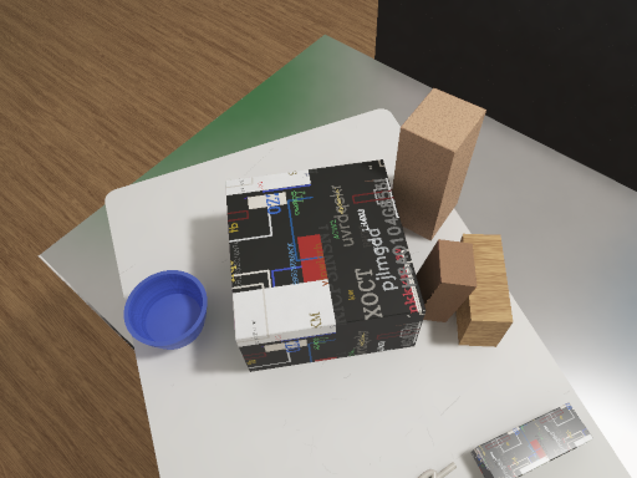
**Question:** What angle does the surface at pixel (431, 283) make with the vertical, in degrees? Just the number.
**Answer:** 10

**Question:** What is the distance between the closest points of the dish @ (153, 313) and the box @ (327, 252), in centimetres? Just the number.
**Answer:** 3

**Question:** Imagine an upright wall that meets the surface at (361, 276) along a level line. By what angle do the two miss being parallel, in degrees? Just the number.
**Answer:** 90

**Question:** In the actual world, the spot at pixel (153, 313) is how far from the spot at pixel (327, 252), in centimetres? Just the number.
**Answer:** 21

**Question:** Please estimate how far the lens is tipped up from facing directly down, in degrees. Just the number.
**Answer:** 33

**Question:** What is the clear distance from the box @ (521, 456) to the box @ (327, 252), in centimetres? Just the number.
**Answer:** 11

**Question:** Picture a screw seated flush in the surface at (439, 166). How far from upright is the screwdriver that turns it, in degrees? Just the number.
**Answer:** 90

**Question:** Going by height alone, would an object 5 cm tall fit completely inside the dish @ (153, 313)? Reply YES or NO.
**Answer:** NO

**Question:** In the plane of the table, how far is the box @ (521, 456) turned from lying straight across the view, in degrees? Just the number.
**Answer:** 23

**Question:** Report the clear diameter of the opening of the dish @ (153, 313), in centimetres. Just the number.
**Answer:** 8

